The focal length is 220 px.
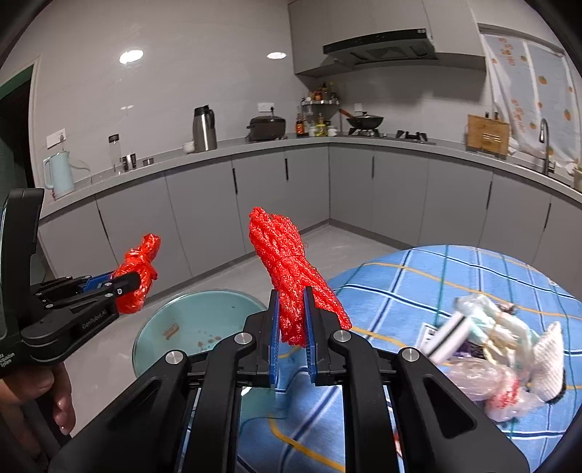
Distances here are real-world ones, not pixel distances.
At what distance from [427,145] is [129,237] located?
174.6cm

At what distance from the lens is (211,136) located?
1103 mm

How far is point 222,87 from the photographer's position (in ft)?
4.88

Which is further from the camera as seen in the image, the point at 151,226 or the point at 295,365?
the point at 151,226

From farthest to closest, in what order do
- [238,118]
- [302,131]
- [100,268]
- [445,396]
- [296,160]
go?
[302,131] → [238,118] → [296,160] → [100,268] → [445,396]

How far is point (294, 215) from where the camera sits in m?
1.68

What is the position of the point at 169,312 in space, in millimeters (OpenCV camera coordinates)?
(-205, 128, 335)

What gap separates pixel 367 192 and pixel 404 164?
14.81 inches

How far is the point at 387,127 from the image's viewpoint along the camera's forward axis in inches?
67.82

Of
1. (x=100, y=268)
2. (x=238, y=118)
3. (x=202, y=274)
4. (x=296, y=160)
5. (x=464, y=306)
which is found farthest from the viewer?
(x=238, y=118)

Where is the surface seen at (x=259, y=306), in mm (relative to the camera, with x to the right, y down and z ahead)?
(-43, 104, 333)

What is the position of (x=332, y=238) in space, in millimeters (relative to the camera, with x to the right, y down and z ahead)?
(355, -5, 1781)

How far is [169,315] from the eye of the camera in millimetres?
336

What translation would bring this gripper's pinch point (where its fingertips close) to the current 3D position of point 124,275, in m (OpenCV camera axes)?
(-0.158, -0.001, 0.042)

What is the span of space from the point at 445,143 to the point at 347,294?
177.1 cm

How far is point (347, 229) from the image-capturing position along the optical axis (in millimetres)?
1858

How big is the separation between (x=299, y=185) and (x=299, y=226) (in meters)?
0.33

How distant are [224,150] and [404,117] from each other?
1.54 m

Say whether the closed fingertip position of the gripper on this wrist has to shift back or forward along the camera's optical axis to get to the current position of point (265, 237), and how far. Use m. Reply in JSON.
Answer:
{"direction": "forward", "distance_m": 0.027}

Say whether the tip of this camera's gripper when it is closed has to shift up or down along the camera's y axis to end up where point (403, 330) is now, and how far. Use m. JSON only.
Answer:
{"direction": "down", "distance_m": 0.080}

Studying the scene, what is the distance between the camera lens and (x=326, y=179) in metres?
1.78

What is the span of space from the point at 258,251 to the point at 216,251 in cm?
126.3

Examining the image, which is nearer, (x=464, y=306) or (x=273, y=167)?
(x=464, y=306)

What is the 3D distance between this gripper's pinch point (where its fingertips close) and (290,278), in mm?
13

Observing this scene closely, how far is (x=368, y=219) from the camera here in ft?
5.43

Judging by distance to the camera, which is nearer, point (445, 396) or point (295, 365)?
point (445, 396)

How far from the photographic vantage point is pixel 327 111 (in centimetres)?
209.3
